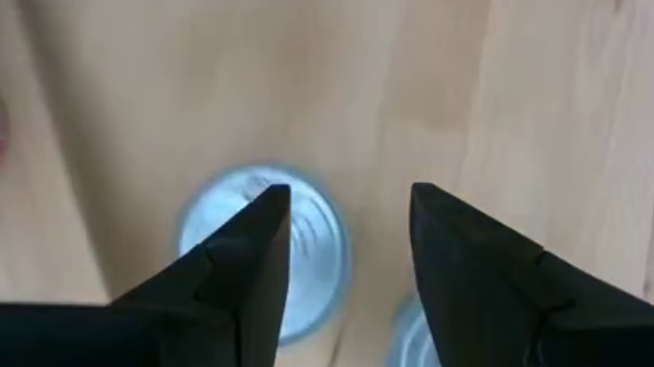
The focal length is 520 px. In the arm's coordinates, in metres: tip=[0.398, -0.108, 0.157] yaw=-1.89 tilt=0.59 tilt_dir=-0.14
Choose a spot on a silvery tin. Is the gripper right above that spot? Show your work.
Silvery tin: pixel (316, 254)
Going straight down, the gripper lands at: (355, 232)
Offset right in the picture ~ -0.018 m
Offset up in the picture ~ -0.010 m
Picture right, in the arm's axes = (cos(yaw), sin(yaw)) = (cos(-1.89), sin(-1.89)) = (-0.314, -0.949)
Picture up, in the arm's axes = (-sin(yaw), cos(yaw)) = (0.949, -0.314)
Move = offset right * picture right + offset up * picture up = -0.018 * (-0.314, -0.949) + (-0.010) * (0.949, -0.314) = (-0.004, 0.020) m
Target = tip + move = (0.398, -0.108) + (-0.004, 0.020) = (0.394, -0.088) m
Distance to move = sqrt((-0.004)**2 + 0.020**2) = 0.02040 m
Lined up (within 0.02 m)? 0.02040 >= 0.02, so no
